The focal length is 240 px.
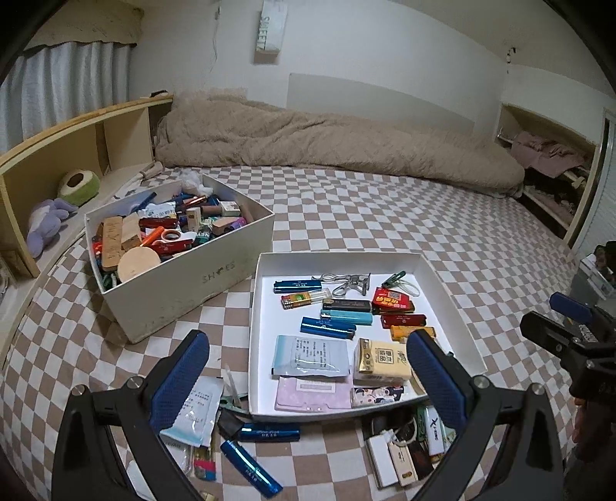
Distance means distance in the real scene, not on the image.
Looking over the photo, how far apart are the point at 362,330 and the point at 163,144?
0.969 m

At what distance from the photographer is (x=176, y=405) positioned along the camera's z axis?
6.9 centimetres

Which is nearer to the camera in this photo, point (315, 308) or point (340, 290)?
point (315, 308)

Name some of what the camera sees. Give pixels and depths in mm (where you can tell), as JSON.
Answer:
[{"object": "white shoebox", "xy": [216, 270], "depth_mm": 352}, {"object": "shallow white tray", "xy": [257, 308]}, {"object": "wooden shelf", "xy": [77, 147]}, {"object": "sachet", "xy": [193, 412], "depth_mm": 199}, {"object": "beige duvet", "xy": [327, 147], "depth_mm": 875}]

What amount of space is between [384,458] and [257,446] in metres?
0.141

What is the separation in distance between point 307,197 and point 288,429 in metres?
0.595

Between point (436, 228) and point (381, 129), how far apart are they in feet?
1.911

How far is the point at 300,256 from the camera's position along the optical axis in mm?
413

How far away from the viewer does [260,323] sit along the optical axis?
0.343m

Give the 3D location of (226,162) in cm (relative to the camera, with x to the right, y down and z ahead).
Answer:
(-30.8, -39.1, 81.7)

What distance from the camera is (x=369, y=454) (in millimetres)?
195

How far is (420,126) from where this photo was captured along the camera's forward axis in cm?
102.6

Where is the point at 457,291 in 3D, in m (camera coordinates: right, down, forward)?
(0.321, 0.059, 0.424)

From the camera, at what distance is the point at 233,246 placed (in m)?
0.360

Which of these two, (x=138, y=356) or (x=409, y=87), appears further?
(x=409, y=87)

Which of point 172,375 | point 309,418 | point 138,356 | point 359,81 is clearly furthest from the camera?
point 359,81

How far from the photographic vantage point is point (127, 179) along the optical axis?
62.3 cm

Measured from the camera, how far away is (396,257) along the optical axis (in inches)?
17.01
